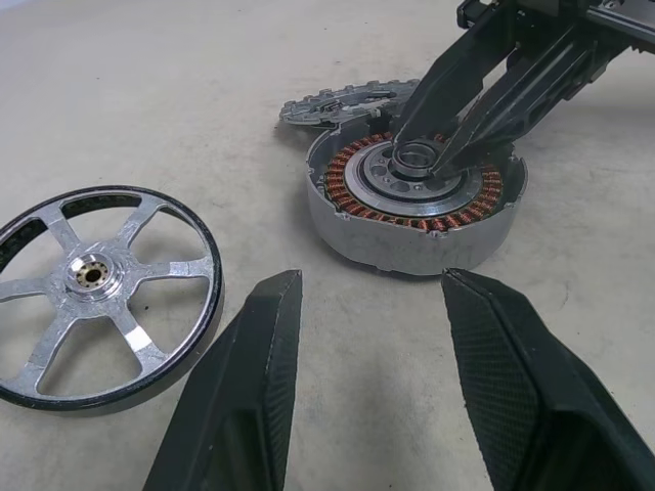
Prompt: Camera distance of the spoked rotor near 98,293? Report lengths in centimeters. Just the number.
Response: 12.8

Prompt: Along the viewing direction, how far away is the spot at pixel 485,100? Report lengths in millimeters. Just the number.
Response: 148

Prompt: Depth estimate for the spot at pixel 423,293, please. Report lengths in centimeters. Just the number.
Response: 15.8

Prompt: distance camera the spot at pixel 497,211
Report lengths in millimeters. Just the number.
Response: 153

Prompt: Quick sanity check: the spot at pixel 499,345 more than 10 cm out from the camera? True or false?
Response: False

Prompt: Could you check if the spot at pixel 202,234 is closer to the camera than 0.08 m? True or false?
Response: False

